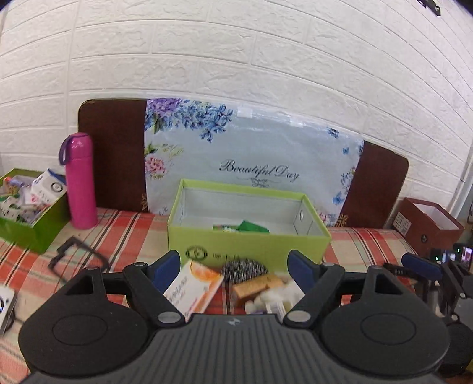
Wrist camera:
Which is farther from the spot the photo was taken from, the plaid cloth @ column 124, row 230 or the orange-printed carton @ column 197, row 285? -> The plaid cloth.
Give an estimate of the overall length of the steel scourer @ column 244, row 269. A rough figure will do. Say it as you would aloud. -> Sixty-four millimetres.
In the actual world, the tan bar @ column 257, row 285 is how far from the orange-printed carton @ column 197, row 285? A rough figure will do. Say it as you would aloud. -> Ninety-four millimetres.
